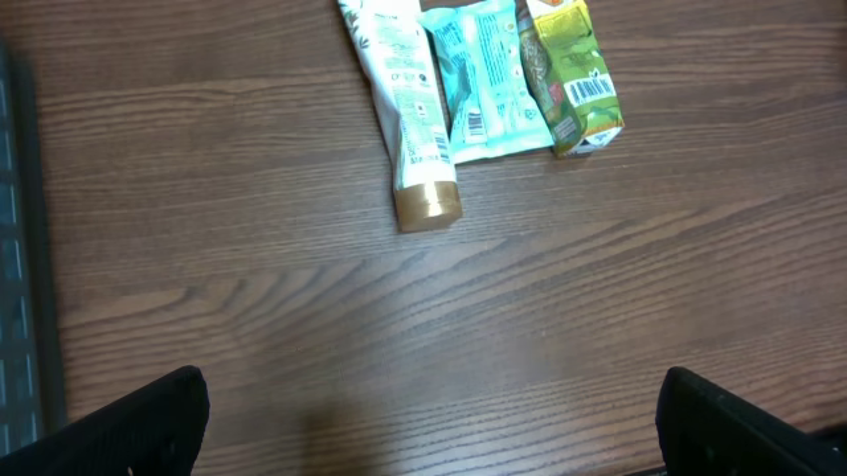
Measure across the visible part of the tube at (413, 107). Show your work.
Real size ≈ 4.8 cm
Opposite edges: (379, 117), (439, 101)
Size in pixels = √((439 − 379)² + (117 − 101)²) = 62 px
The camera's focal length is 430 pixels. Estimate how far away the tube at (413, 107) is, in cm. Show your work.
Distance from the camera = focal length × real size ÷ size in pixels = 430 × 4.8 ÷ 62 = 33.3 cm
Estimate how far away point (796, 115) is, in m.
0.397
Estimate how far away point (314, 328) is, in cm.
33.2
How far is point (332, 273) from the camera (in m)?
0.338
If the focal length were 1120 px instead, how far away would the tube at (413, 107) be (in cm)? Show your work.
Distance from the camera = focal length × real size ÷ size in pixels = 1120 × 4.8 ÷ 62 = 86.7 cm
